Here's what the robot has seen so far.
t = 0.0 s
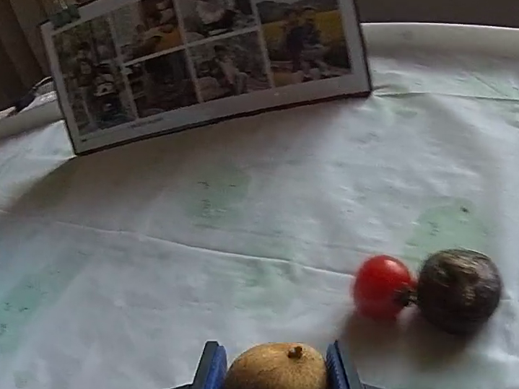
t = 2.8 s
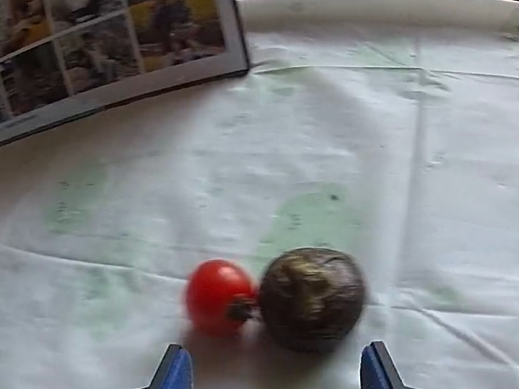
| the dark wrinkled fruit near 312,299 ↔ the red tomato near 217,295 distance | 3.4 cm. |
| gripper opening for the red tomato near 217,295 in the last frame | 2.7 cm. |
